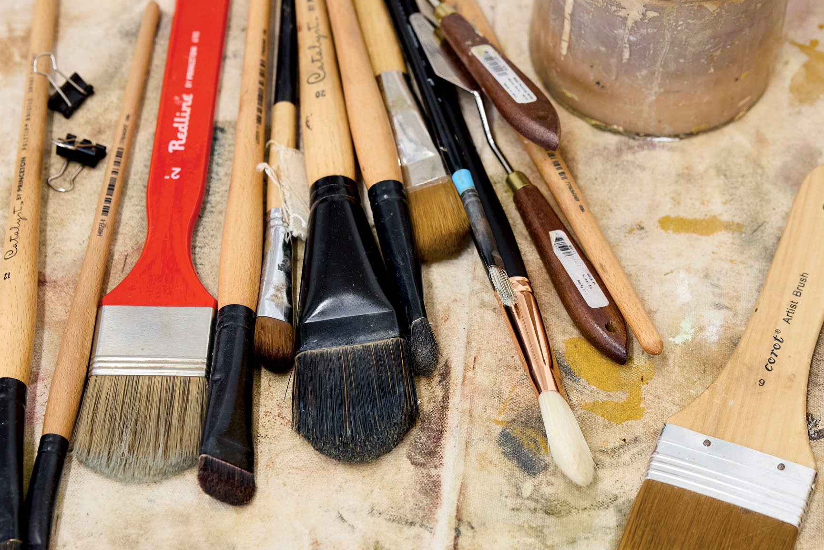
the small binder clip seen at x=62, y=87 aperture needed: 0.02 m
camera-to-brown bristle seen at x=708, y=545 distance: 0.55 m
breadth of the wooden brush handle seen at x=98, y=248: 0.01 m
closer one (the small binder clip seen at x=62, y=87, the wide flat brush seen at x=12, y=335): the wide flat brush
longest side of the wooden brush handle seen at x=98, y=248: 0.20 m
